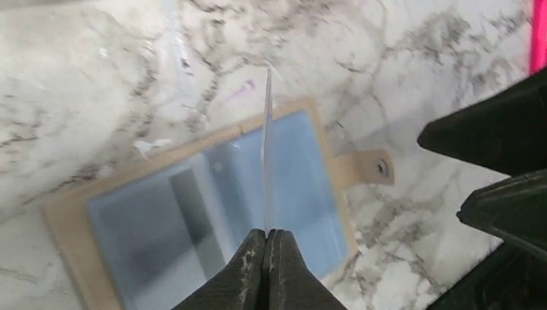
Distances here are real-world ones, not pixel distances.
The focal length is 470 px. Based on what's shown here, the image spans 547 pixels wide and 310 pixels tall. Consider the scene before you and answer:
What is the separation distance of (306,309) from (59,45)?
0.16m

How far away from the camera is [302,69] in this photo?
0.918 ft

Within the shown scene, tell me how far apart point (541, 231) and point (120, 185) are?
0.599 feet

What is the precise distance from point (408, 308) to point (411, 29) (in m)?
0.21

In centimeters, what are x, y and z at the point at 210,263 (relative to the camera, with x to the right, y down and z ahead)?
(-3.0, 5.3, 22.4)

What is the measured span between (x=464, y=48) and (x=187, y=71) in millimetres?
277

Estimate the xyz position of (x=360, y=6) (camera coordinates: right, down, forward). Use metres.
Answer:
(0.059, -0.100, 0.317)

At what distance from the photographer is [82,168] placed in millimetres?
197

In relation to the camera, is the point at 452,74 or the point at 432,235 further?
the point at 452,74

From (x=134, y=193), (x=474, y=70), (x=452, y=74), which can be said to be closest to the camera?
(x=134, y=193)

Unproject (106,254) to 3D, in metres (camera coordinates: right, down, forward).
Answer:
(-0.070, 0.042, 0.197)

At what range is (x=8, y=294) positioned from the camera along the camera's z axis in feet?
0.58

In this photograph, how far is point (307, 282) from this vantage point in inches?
3.78

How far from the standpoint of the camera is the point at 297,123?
0.861 feet

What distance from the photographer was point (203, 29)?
23.8 centimetres

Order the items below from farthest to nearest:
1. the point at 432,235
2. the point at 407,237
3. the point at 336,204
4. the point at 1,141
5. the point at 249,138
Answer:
the point at 432,235 → the point at 407,237 → the point at 336,204 → the point at 249,138 → the point at 1,141

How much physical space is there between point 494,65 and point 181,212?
35.7 cm

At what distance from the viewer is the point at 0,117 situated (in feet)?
0.59

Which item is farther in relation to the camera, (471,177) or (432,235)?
(471,177)

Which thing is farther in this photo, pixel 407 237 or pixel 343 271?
pixel 407 237

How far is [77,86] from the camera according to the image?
7.78 inches

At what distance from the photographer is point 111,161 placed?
0.20m

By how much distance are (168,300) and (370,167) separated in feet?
0.43
